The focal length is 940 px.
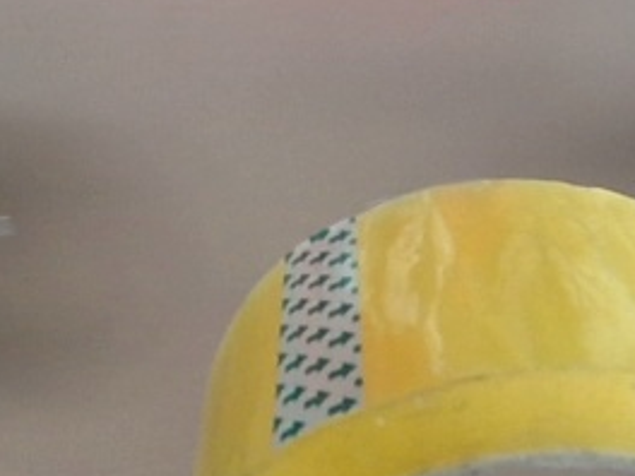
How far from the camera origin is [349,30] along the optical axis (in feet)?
1.41

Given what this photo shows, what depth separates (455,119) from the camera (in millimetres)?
477

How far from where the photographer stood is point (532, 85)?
496mm

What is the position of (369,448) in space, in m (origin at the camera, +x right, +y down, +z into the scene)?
(0.007, 0.027, 0.122)

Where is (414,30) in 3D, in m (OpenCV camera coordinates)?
(0.047, -0.100, 0.448)

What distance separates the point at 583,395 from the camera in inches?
4.63

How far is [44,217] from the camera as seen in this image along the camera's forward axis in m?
0.39

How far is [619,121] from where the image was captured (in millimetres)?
536

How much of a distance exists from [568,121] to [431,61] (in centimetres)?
10.4

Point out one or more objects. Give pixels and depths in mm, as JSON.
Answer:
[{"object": "tape", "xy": [530, 335], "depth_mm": 122}]

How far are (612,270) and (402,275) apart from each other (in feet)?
0.10

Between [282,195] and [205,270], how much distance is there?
5.0 cm

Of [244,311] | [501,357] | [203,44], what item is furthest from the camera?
[203,44]

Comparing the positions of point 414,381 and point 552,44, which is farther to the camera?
point 552,44

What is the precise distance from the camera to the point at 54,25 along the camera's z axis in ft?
1.19

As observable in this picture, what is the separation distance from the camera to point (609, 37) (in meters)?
0.51

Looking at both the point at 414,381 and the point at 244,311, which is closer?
the point at 414,381

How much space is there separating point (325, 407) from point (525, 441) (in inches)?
1.03
